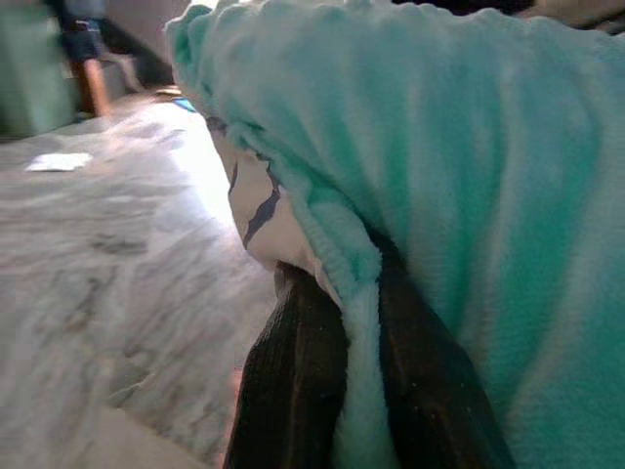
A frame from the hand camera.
Please identify which of pixel x=388, y=150 and pixel x=102, y=283 is nearest the camera.
(A) pixel x=388, y=150 (B) pixel x=102, y=283
(A) pixel x=388, y=150
Along the camera's viewing axis, how much farther is pixel x=225, y=411 than pixel x=594, y=50?
(A) 127.5 centimeters (B) 72.4 centimeters
(B) 72.4 centimeters
Estimate the distance from the camera to pixel x=573, y=123.
(A) 9.3 centimeters (B) 17.6 centimeters
(A) 9.3 centimeters
